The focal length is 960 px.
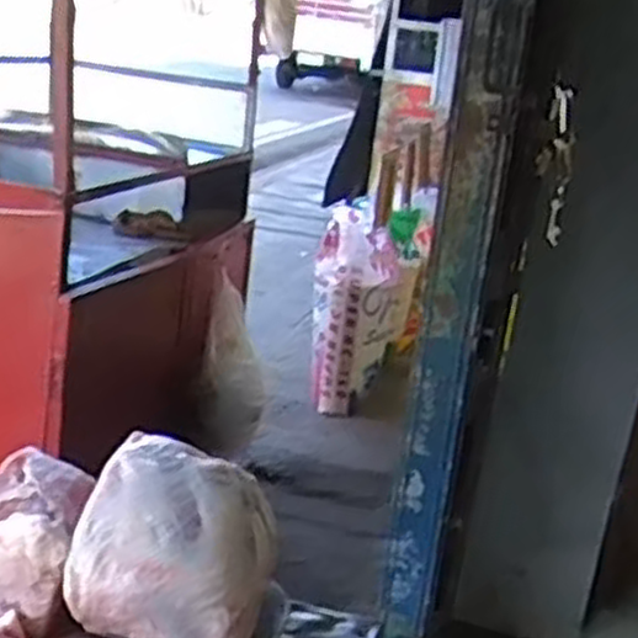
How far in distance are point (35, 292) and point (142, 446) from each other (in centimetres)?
78.0

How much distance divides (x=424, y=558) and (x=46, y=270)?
817mm

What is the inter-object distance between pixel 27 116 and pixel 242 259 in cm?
59.1

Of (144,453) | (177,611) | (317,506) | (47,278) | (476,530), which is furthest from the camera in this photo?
(317,506)

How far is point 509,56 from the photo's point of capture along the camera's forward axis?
4.354 ft

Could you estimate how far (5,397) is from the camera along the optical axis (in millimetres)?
1597

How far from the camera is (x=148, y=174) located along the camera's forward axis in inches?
82.76

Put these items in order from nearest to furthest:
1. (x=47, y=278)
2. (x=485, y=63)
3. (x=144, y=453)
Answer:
(x=144, y=453) < (x=485, y=63) < (x=47, y=278)

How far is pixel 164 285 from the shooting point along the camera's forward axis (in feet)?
6.972

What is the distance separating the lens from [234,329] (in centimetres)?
219.4

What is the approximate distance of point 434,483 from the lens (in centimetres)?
160.5

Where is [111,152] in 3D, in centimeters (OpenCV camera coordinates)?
(-45.5, -36.5, 210.2)

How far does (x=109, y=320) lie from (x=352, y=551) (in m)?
0.817

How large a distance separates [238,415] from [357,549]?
0.461 metres

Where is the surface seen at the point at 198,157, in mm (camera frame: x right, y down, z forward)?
(-267, -358, 2133)

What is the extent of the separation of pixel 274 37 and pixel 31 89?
596 mm

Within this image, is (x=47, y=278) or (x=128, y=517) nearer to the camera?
(x=128, y=517)

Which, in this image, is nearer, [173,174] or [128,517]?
[128,517]

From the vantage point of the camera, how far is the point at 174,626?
78.4cm

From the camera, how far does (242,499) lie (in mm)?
871

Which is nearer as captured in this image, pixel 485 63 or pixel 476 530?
pixel 485 63

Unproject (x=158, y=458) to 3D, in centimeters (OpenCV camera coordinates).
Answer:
(-14.7, 12.8, 86.8)

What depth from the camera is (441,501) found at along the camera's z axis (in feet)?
5.312
